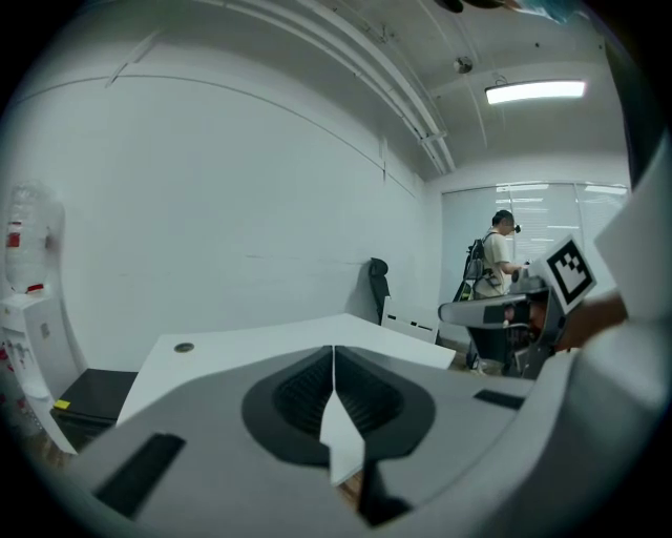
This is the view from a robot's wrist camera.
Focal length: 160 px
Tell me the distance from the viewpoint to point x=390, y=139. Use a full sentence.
The range from the camera to point x=390, y=139 is 1.688 m.
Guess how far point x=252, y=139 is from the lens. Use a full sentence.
Relative to the camera, point x=252, y=139 sits at a depth of 0.718 m.
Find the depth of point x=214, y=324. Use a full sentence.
Judging by eye, point x=214, y=324 is 0.677 m from the camera.
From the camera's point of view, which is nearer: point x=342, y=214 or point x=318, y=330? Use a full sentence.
Of point x=342, y=214 and point x=318, y=330, the shallower in depth is point x=318, y=330.
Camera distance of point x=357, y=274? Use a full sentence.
Looking through the camera, point x=357, y=274 is about 1.349 m away.
